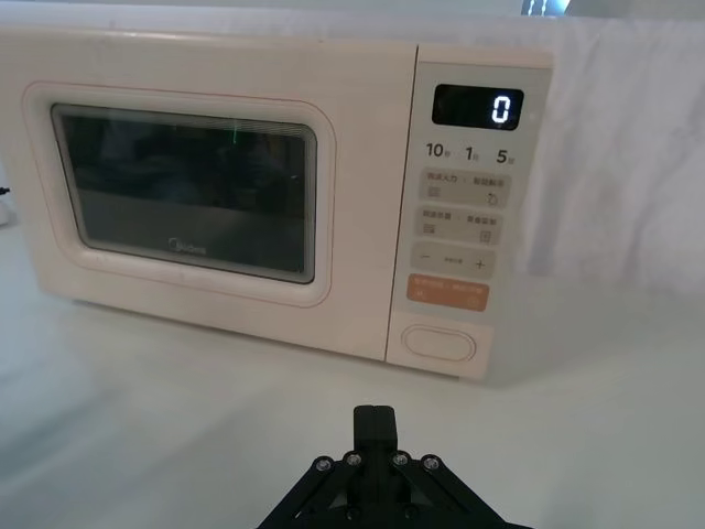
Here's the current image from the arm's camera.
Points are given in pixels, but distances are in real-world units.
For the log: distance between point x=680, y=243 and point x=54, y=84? I get 706 mm.
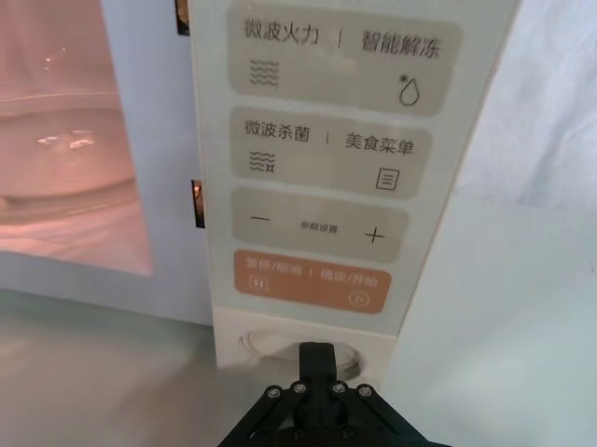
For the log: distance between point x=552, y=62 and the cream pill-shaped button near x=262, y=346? I get 404 mm.
